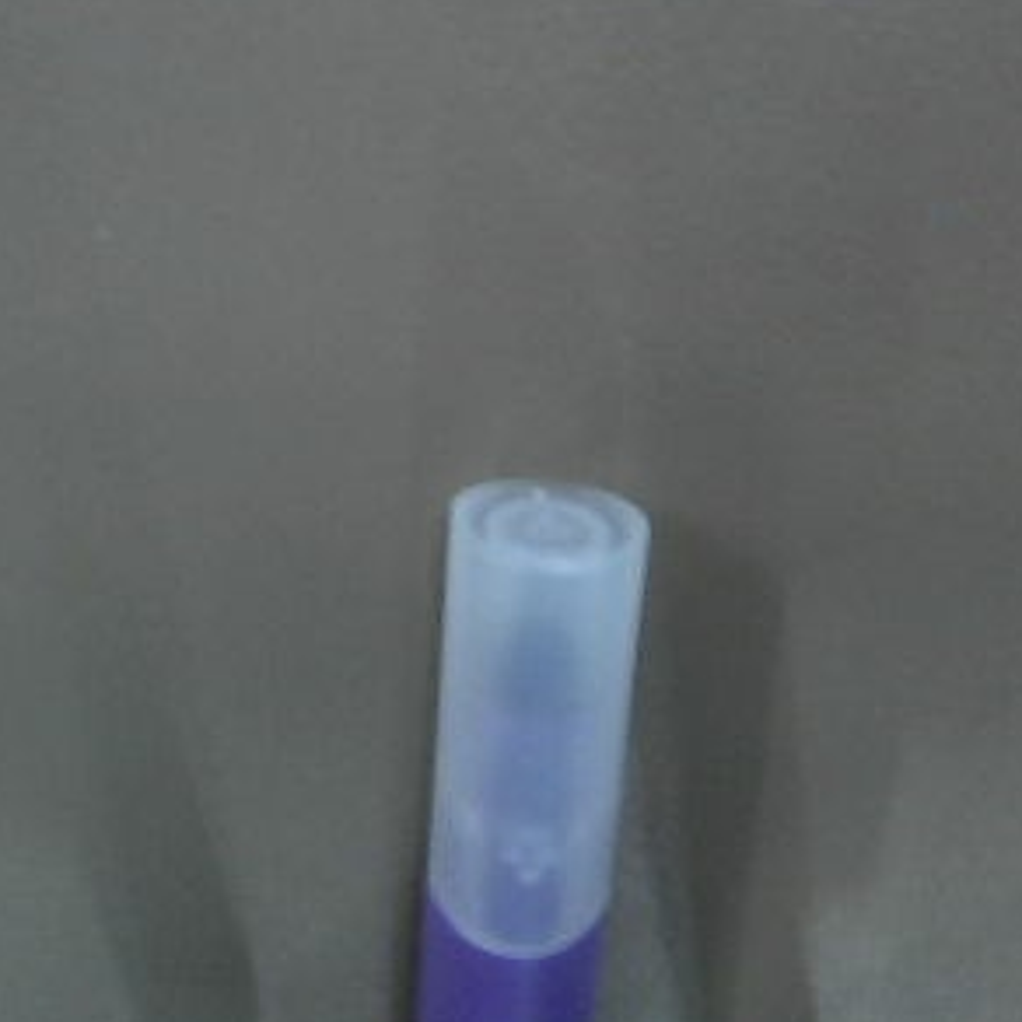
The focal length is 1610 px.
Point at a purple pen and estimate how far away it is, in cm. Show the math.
Pixel: (547, 558)
Endpoints: (434, 801), (616, 813)
Apparent size = sqrt((616 - 434)^2 + (813 - 801)^2) = 182 px
Real size: about 1.5 cm
Distance from the camera = focal length * real size / apparent size = 1610 * 1.5 / 182 = 13.3 cm
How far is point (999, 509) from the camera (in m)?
0.133
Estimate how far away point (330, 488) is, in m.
0.137
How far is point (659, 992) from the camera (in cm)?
15.0
